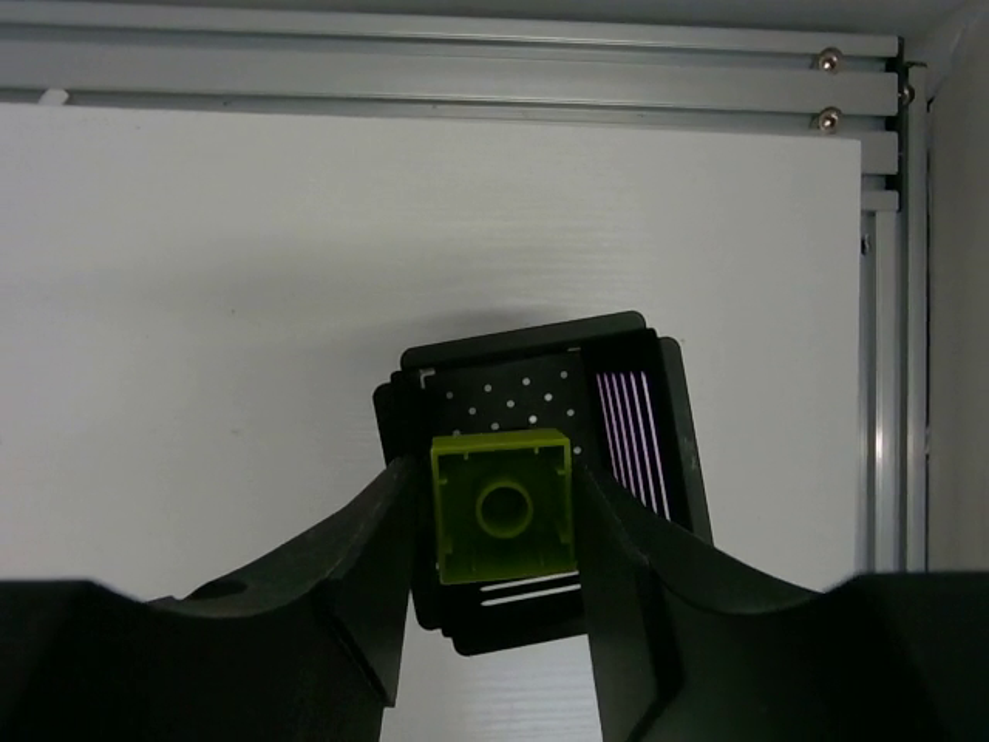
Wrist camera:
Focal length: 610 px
Operator: Can you tell me the distance from the gripper's fingers to the black slatted basket at [634, 418] in inches? Digits only.
Robot: 2.6
Operator: How far apart are the jaw tips and the yellow-green lego at [501, 507] in inches? Digits only.
Robot: 0.5
